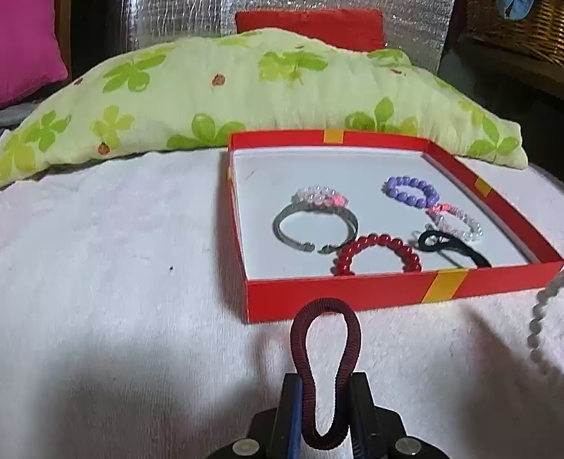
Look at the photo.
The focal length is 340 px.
By my estimate, the shallow red box located at (403, 290) is 19 centimetres from the camera.
Relative to the camera, the green floral pillow located at (255, 91) sits at a depth of 42 centimetres.
The camera's distance to point (77, 227) comes out to 27 centimetres.
